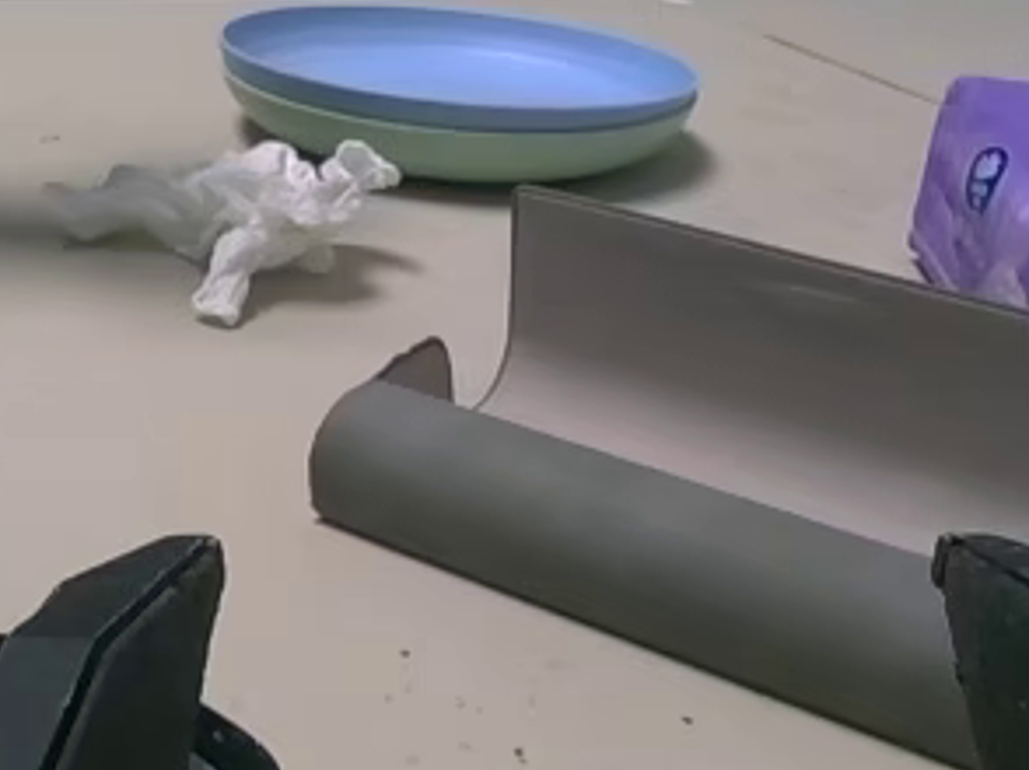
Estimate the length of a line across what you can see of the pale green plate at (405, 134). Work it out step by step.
Physical size ≈ 14.5 cm
Edges: (257, 124), (652, 151)
Apparent size = √((652 − 257)² + (151 − 124)²) = 396 px
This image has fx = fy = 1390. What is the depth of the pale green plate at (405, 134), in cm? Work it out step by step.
Depth = focal length × physical size ÷ apparent size = 1390 × 14.5 ÷ 396 = 50.9 cm
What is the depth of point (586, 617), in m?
0.264
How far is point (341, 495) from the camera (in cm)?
28.4
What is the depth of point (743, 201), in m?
0.514
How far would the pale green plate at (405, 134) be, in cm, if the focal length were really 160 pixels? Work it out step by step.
Depth = focal length × physical size ÷ apparent size = 160 × 14.5 ÷ 396 = 5.9 cm
